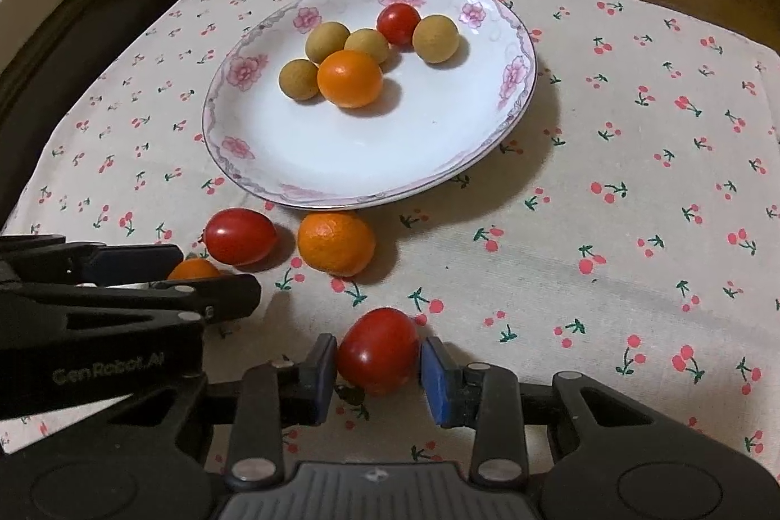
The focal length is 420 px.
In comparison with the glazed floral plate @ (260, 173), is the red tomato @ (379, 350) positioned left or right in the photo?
right

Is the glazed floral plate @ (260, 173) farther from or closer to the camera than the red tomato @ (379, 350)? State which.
farther

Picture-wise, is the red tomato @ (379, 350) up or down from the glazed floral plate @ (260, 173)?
down

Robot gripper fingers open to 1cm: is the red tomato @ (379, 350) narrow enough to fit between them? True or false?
false

